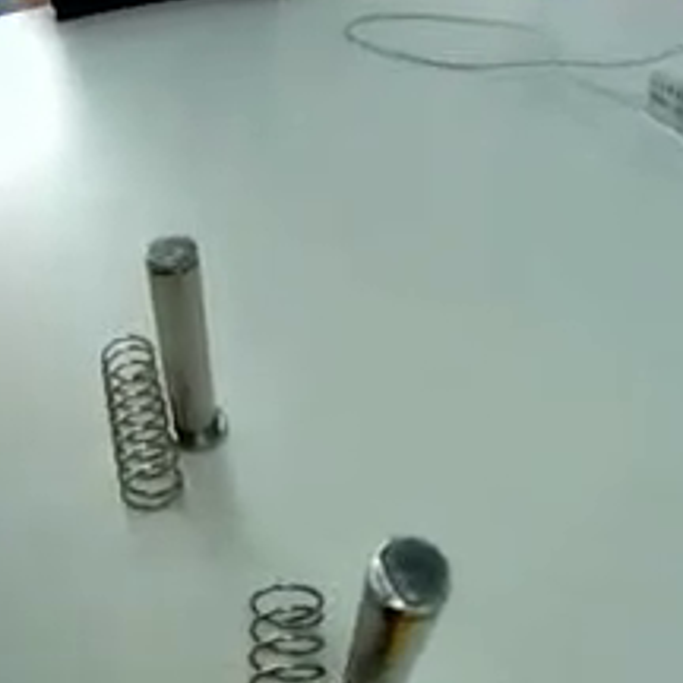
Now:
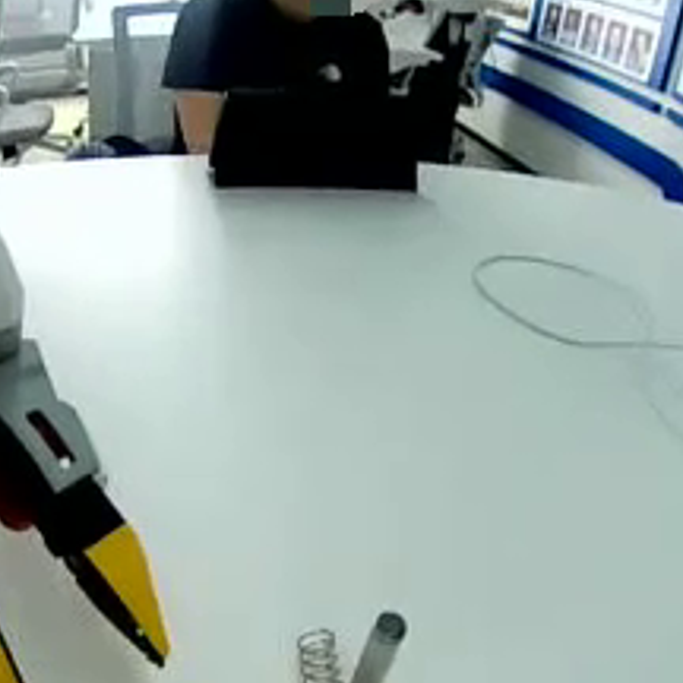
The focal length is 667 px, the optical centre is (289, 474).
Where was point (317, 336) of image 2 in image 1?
[156, 97]
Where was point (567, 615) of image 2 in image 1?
[497, 297]
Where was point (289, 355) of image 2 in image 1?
[121, 117]
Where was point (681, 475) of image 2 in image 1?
[621, 167]
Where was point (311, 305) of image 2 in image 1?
[151, 77]
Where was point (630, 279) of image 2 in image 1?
[531, 27]
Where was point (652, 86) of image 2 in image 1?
out of view
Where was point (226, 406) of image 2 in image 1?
[42, 171]
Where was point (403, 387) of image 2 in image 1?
[256, 117]
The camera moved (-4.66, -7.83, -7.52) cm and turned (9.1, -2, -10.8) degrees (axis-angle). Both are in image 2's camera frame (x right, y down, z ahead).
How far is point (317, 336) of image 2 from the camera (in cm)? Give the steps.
In image 1: (156, 97)
Lens distortion: too large to triangulate
Depth by eye ≈ 44.4 cm
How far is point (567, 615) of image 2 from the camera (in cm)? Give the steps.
In image 1: (497, 297)
Lens distortion: too large to triangulate
Depth by eye ≈ 29.4 cm
